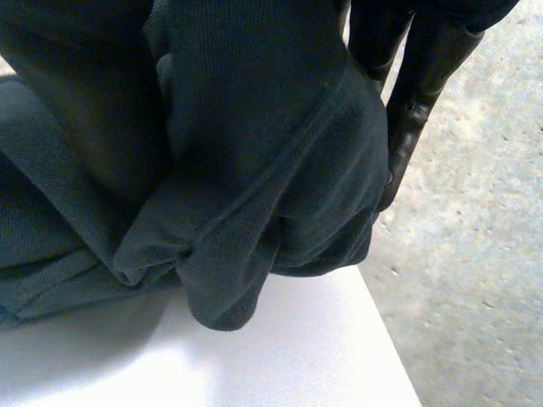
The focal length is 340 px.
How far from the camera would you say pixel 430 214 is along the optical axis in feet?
1.678

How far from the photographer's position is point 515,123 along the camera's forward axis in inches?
18.47

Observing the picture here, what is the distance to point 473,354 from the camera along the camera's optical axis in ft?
1.909

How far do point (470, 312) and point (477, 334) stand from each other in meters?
0.047

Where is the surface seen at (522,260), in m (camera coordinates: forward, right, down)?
(0.523, 0.392, 0.088)

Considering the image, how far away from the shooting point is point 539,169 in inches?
19.06

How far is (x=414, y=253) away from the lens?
1.742 feet

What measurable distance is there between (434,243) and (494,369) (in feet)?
0.895

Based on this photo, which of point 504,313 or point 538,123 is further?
point 504,313

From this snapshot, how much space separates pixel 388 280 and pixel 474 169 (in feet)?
0.703

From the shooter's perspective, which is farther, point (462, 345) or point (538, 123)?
point (462, 345)

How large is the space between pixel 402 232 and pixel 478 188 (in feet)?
0.414

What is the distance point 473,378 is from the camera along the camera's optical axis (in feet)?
1.962

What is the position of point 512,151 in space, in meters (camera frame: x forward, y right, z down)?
(0.480, 0.347, -0.074)

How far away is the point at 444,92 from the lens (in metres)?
0.464

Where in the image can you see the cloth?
(213, 169)

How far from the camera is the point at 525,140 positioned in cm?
47.4
